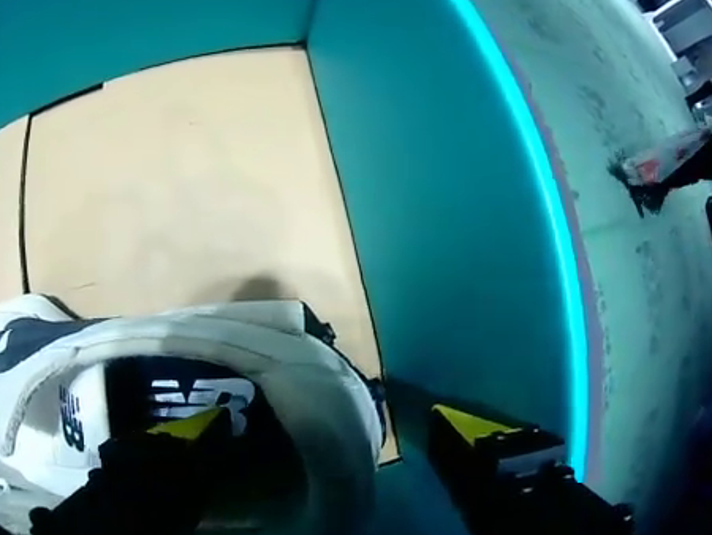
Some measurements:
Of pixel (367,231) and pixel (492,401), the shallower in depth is pixel (492,401).
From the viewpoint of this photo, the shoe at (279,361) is 3.3 inches away.
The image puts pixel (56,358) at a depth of 2.6 inches.
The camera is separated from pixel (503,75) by 2.7 inches.
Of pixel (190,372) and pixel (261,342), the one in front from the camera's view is pixel (261,342).
